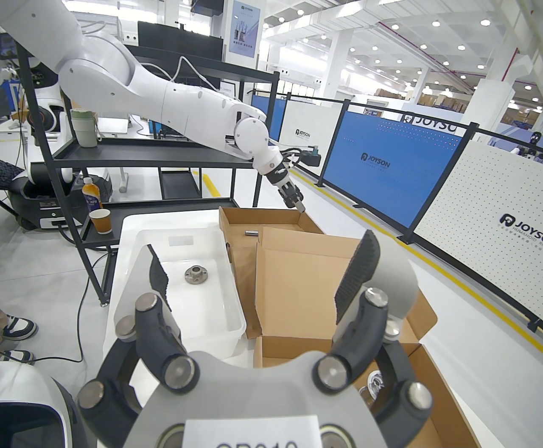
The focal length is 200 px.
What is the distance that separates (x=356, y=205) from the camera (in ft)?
8.220

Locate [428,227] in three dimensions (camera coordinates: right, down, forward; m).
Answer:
(1.541, 0.061, 1.842)

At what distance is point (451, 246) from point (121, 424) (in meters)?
2.341

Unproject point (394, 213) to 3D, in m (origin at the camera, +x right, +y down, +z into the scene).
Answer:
(1.369, -0.077, 2.106)

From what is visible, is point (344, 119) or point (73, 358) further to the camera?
point (344, 119)

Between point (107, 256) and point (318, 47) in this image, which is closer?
point (107, 256)

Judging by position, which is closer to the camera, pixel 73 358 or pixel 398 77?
pixel 73 358

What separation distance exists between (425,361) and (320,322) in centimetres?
19.2

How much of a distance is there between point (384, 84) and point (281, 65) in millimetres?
2688

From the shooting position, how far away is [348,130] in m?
2.476

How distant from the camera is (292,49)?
4.762m

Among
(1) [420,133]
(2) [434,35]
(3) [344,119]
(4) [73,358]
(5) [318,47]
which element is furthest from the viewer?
(5) [318,47]

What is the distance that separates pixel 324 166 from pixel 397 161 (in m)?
1.024

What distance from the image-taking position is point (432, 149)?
173.0 centimetres

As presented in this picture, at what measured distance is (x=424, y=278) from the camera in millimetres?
1473

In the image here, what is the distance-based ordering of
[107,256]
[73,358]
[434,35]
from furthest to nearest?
[434,35] → [107,256] → [73,358]

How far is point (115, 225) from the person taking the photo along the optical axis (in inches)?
41.31

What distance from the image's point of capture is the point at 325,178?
293.9 cm

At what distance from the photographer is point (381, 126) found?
6.939ft

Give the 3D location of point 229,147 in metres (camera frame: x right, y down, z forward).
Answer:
(-0.079, -0.165, 0.456)

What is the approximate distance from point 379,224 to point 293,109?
91.05 inches

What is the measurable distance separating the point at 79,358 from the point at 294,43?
254.39 inches

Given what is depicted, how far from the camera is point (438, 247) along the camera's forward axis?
5.863ft
